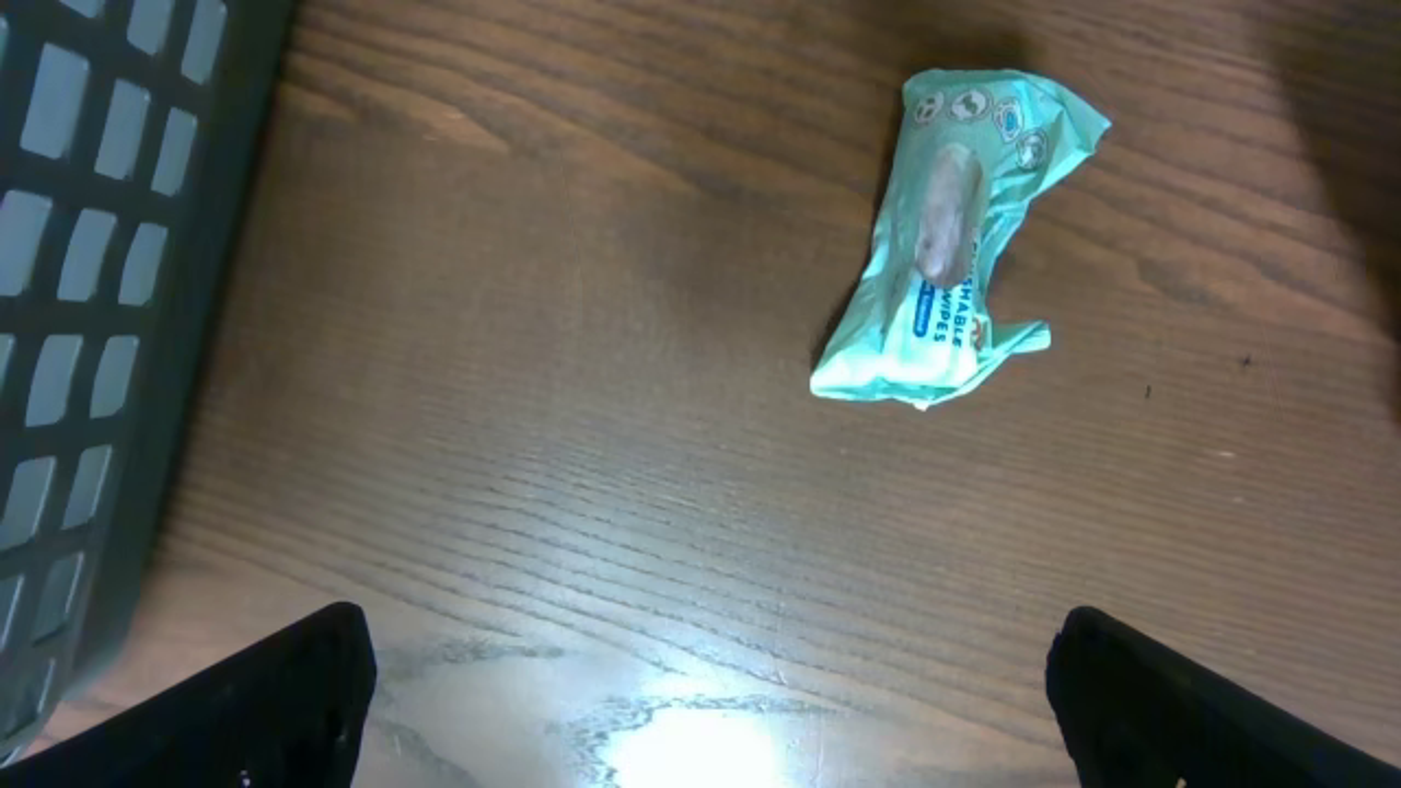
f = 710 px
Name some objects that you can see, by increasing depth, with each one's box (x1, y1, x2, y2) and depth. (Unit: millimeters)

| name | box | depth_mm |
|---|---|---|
| dark green plastic basket | [0, 0, 291, 755] | 195 |
| light blue plastic packet | [810, 70, 1110, 409] | 222 |

